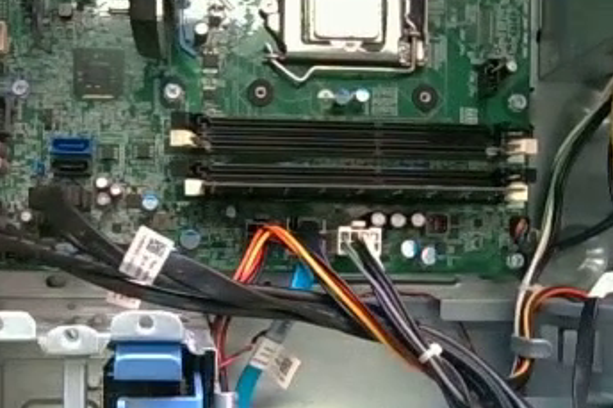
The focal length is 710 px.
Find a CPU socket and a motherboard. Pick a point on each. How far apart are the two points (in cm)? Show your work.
CPU socket: pixel (332, 9), depth ≈ 31.2 cm
Motherboard: pixel (237, 45), depth ≈ 31.4 cm
Offset in the image plane ≈ 4.5 cm
Depth offset = 31.4 − 31.2 = 0.2 cm
Straight-line distance = √(offset in the image plane² + depth offset²) = √(4.5² + 0.2²) = 4.5 cm
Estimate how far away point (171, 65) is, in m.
0.312
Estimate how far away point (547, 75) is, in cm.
32.8
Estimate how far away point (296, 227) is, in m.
0.303
